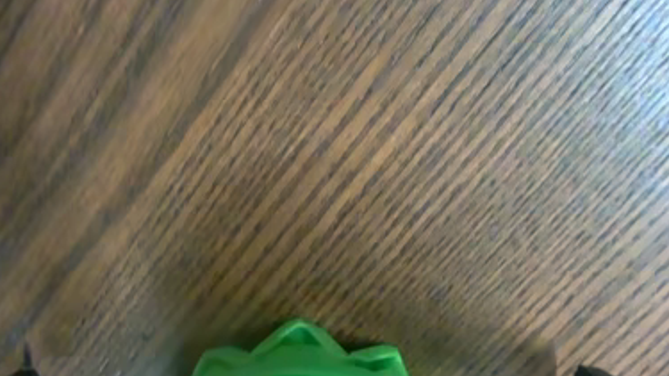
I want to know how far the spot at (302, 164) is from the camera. The z-distance from the camera to the spot at (302, 164) is 92 millimetres.
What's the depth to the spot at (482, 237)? From the look of it, the spot at (482, 237) is 97 millimetres from the camera.
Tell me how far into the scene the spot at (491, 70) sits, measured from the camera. The camera sees the spot at (491, 70) at a depth of 89 millimetres.
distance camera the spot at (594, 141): The z-distance from the camera to the spot at (594, 141) is 92 millimetres.
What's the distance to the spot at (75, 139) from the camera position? The spot at (75, 139) has a depth from the camera of 90 millimetres.
